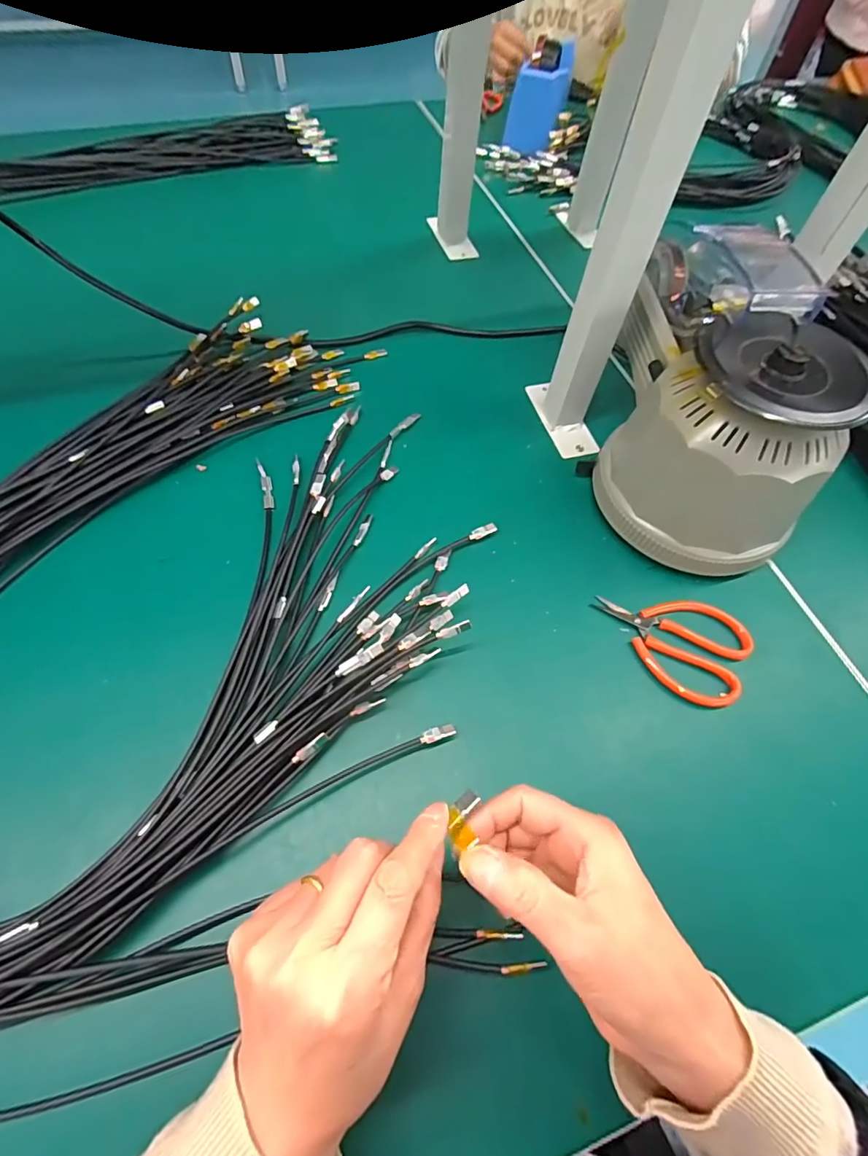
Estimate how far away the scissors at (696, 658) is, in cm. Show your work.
Opposite edges: (593, 601), (751, 654)
Real span parallel to the image plane ≈ 12.5 cm
Span in the image = √((751 − 593)² + (654 − 601)²) = 167 px
Focal length ≈ 510 px
Distance = focal length × real span ÷ span in the image = 510 × 12.5 ÷ 167 = 38.2 cm
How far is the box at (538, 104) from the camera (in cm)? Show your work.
Opposite edges: (556, 41), (521, 154)
Real span parallel to the image plane ≈ 18.1 cm
Span in the image = √((556 − 521)² + (154 − 41)²) = 118 px
Distance = focal length × real span ÷ span in the image = 510 × 18.1 ÷ 118 = 78.2 cm
